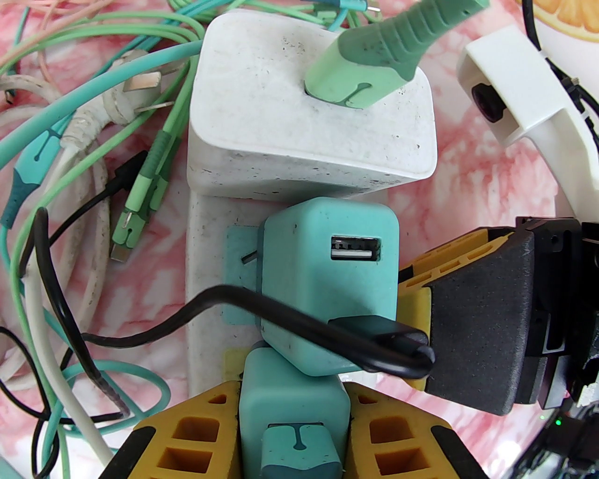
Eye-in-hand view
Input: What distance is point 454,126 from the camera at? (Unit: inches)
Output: 7.3 inches
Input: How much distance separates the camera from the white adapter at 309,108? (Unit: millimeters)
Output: 54 millimeters
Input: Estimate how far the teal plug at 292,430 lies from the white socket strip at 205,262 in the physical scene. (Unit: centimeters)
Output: 6.1 centimeters
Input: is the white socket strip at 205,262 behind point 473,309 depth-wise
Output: yes
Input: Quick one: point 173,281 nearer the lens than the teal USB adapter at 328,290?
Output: no
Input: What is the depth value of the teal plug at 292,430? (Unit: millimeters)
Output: 60 millimeters
